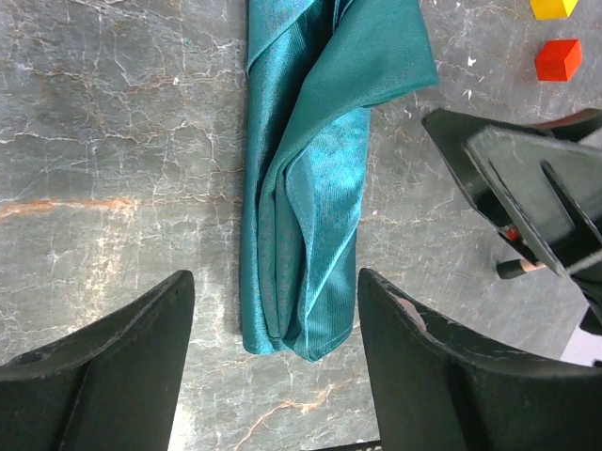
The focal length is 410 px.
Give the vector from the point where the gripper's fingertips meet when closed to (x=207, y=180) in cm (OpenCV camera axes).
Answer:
(-4.0, -4.3, 6.8)

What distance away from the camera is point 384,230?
1.057 feet

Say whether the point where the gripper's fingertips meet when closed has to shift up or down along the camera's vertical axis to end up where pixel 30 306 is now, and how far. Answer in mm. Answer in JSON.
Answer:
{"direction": "down", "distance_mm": 19}

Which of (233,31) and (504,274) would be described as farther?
(504,274)

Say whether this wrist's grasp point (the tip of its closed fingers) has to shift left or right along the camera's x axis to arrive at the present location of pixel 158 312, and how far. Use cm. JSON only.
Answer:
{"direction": "left", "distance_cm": 2.7}

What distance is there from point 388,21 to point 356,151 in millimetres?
73

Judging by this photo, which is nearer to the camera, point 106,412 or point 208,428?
point 106,412

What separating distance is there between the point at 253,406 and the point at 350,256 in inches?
5.23

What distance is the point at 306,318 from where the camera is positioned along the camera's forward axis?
24.1 centimetres

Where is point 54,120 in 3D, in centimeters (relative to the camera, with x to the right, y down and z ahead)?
(-10.4, -4.4, 16.5)

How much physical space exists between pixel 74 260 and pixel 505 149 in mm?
211

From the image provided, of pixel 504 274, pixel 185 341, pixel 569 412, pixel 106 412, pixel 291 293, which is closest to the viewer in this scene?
pixel 569 412

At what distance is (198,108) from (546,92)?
1.196 ft

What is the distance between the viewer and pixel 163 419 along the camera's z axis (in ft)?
0.351

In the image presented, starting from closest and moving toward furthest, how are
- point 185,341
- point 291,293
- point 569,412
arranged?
1. point 569,412
2. point 185,341
3. point 291,293

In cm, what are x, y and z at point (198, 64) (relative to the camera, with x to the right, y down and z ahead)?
(-5.0, -7.8, 19.5)

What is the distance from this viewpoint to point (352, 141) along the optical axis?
245 mm

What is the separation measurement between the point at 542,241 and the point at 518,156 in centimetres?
4.4

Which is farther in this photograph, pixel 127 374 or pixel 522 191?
pixel 522 191

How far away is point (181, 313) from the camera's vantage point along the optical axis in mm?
127

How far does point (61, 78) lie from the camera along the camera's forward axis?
0.531 ft

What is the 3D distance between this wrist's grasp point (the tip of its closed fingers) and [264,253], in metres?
0.081

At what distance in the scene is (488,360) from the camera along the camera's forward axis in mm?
71

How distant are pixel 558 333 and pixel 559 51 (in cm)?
50.3

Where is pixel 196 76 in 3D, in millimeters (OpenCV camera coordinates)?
(-51, -73, 196)

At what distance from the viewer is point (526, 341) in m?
0.606

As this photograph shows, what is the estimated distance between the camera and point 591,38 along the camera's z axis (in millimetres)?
433
